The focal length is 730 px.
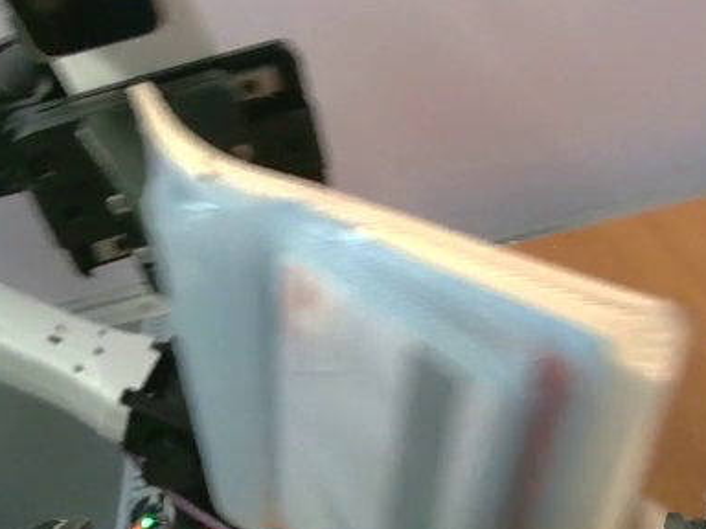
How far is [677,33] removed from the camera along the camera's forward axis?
0.729 m

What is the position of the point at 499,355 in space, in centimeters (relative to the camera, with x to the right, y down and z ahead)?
(2.3, 1.4, 11.2)

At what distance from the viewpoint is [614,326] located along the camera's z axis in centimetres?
10.7

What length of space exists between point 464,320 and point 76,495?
0.592 m

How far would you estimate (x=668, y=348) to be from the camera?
0.105 meters

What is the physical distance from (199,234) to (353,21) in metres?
0.574

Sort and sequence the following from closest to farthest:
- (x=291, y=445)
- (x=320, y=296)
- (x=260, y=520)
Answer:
(x=320, y=296)
(x=291, y=445)
(x=260, y=520)

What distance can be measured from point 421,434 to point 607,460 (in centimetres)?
3.2

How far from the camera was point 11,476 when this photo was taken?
0.647 m

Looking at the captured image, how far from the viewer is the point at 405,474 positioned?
136 mm

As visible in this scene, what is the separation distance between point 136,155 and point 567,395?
0.497ft

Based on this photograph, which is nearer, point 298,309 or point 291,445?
point 298,309

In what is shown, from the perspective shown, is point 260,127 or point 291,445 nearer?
point 291,445

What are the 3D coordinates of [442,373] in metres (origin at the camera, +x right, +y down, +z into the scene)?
(0.015, 0.018, 0.119)

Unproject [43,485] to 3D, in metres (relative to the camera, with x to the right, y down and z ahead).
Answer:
(-0.273, 0.196, 0.632)

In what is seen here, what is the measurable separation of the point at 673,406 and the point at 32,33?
531mm

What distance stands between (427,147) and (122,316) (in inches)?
14.88

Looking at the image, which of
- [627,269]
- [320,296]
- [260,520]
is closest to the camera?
[320,296]

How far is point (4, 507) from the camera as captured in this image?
620 millimetres

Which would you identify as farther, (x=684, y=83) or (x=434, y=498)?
(x=684, y=83)

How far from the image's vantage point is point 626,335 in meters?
0.106

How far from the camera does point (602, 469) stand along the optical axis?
0.379 feet

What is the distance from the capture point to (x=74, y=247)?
0.856 ft
